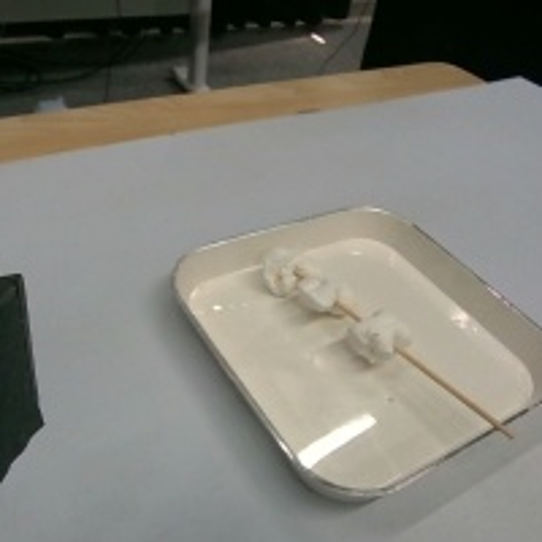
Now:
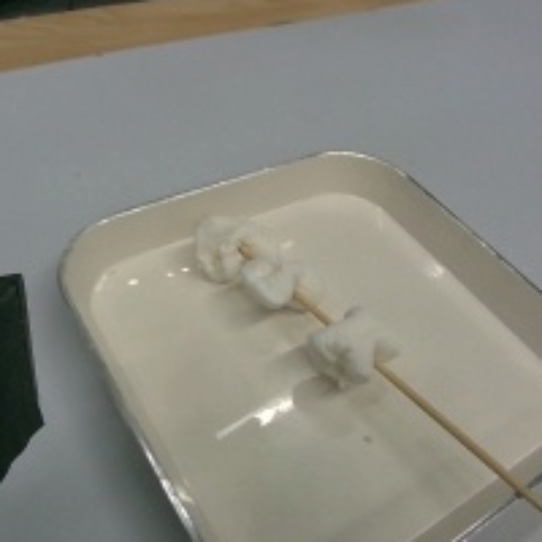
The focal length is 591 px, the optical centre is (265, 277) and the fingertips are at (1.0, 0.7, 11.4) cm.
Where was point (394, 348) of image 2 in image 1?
[408, 337]
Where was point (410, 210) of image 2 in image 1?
[415, 250]
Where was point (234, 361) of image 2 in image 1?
[294, 349]
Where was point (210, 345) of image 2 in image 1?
[276, 338]
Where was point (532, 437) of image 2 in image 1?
[508, 403]
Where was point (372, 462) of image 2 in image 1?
[395, 414]
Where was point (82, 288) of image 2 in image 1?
[185, 296]
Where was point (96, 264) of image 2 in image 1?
[193, 280]
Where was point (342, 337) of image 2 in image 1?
[372, 327]
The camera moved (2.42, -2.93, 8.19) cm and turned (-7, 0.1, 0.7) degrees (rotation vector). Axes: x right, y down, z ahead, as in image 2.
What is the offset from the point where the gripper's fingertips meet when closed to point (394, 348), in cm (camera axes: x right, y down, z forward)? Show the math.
In image 1: (408, 337)
Lens distortion: small
Corrected for the turn = (408, 337) rotated by (7, -0.1, -0.7) degrees = (407, 263)
Shift in y = 263 - 348 = -85 px
Pixels from centre = 263 - 277 = -14 px
Depth = (focal length * move down - pixels from centre * move ahead) / shift = (591 * (-2.93) - (-14) * 8.19) / (-85) = (-1731.63 - (-114.66)) / (-85) = -1616.97 / (-85) = 19.0 cm
Right of the camera = (x - centre x) * depth / focal length = (394 - 265) * 19.0 / 591 = 4.1 cm
Down from the camera = (y - centre y) * depth / focal length = (348 - 277) * 19.0 / 591 = 2.3 cm
Offset = (right, down, depth) - fingertips = (4.1, 2.3, 19.0) - (1.0, 0.7, 11.4) = (3.1, 1.6, 7.6) cm
Between the fingers? no
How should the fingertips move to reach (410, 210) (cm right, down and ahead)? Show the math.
In image 1: (415, 250)
Lens distortion: small
Corrected for the turn = (415, 250) rotated by (7, -0.1, -0.7) degrees = (415, 175)
Shift in y = 175 - 210 = -35 px
Pixels from centre = 175 - 277 = -102 px
Depth = (focal length * move down - pixels from centre * move ahead) / shift = (591 * (-2.93) - (-102) * 8.19) / (-35) = (-1731.63 - (-835.38)) / (-35) = -896.25 / (-35) = 25.6 cm
Right of the camera = (x - centre x) * depth / focal length = (410 - 265) * 25.6 / 591 = 6.3 cm
Down from the camera = (y - centre y) * depth / focal length = (210 - 277) * 25.6 / 591 = -2.9 cm
Offset = (right, down, depth) - fingertips = (6.3, -2.9, 25.6) - (1.0, 0.7, 11.4) = (5.3, -3.6, 14.2) cm
Between the fingers? no
